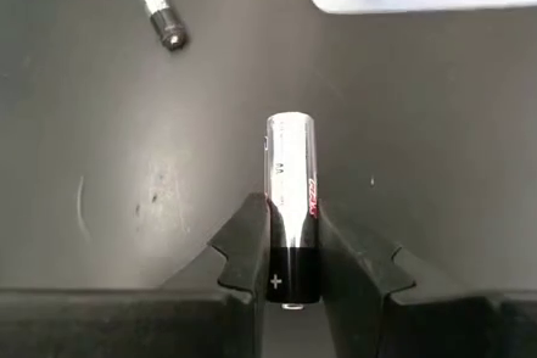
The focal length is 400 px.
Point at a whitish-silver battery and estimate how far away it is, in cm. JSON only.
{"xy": [290, 157], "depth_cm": 9.1}
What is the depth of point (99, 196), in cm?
14.8
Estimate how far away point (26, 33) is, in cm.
16.2
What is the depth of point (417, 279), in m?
0.063
